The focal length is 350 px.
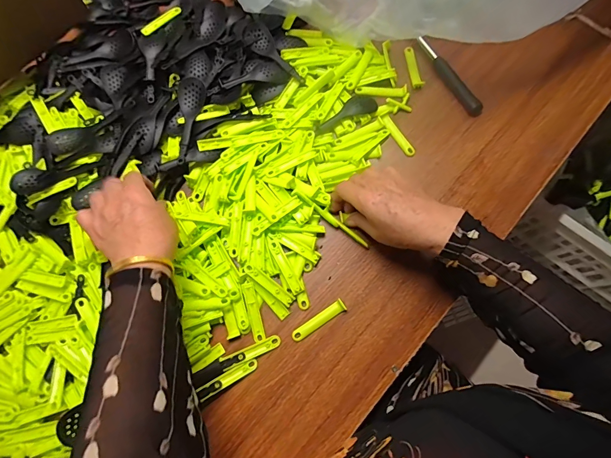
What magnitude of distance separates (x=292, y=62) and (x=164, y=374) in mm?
460

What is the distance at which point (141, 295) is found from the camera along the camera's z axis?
327mm

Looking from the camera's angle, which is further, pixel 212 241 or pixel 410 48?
pixel 410 48

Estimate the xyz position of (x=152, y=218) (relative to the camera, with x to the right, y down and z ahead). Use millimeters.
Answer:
(-168, -12, 386)

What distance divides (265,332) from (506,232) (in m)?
0.34

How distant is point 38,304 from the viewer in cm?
45.3

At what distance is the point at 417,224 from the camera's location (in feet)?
1.24

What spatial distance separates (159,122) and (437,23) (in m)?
0.40

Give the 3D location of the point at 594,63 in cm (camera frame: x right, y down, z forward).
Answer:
(43.1, -24.7, 52.2)

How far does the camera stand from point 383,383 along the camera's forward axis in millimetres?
424

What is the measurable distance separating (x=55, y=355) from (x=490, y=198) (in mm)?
592

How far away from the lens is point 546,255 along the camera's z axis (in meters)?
0.89

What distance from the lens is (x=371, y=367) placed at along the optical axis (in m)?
0.43

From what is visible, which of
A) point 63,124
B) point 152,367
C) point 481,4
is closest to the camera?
point 152,367

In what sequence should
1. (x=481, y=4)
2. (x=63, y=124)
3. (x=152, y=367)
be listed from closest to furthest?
(x=152, y=367), (x=481, y=4), (x=63, y=124)

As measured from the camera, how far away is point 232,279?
44.7cm

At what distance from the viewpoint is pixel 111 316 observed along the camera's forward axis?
1.053ft

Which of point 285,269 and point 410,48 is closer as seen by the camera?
point 285,269

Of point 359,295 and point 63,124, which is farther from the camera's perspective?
point 63,124

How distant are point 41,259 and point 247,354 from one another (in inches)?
11.74

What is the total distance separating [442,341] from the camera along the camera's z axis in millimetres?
1112

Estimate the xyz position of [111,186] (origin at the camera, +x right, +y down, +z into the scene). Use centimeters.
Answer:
(-22.8, -5.0, 41.2)

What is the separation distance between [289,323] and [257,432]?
130 mm
